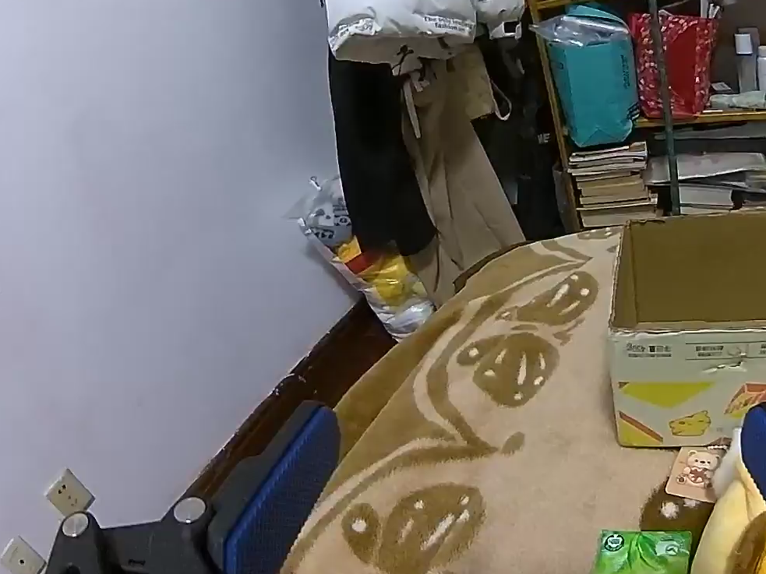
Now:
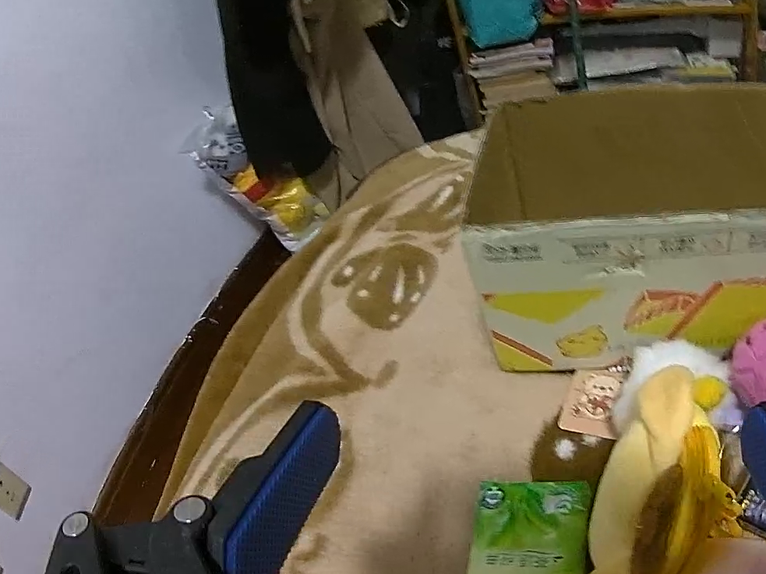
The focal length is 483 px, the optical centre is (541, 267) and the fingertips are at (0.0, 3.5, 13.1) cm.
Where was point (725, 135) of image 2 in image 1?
out of view
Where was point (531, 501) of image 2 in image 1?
[645, 545]
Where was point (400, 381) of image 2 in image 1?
[526, 450]
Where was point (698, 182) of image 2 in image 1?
out of view
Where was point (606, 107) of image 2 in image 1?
[710, 229]
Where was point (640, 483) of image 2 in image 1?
[738, 526]
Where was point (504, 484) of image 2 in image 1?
[623, 532]
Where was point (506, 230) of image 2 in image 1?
[647, 333]
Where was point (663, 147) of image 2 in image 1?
[758, 264]
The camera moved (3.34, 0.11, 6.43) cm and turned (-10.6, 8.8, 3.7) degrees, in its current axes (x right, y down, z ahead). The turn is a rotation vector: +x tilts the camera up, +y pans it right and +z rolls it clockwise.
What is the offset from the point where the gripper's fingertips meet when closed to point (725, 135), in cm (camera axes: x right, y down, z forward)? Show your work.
Match in image 1: out of view, so can't triangulate
Estimated depth ≈ 31.5 cm
Right of the camera ≈ 13.0 cm
Down from the camera ≈ -9.4 cm
From the fingertips = (right, down, depth) − fingertips = (13.0, -9.4, 31.5) − (0.0, 3.5, 13.1) = (13.0, -12.9, 18.4) cm
If I closed now, would that point be between the fingertips? no
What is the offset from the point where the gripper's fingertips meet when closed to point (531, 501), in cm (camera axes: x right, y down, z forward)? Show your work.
Match in image 1: (645, 545)
Lens distortion: too large to triangulate
Estimated depth ≈ 20.2 cm
Right of the camera ≈ -0.5 cm
Down from the camera ≈ 10.7 cm
From the fingertips = (right, down, depth) − fingertips = (-0.5, 10.7, 20.2) − (0.0, 3.5, 13.1) = (-0.5, 7.2, 7.1) cm
If I closed now, would that point be between the fingertips? no
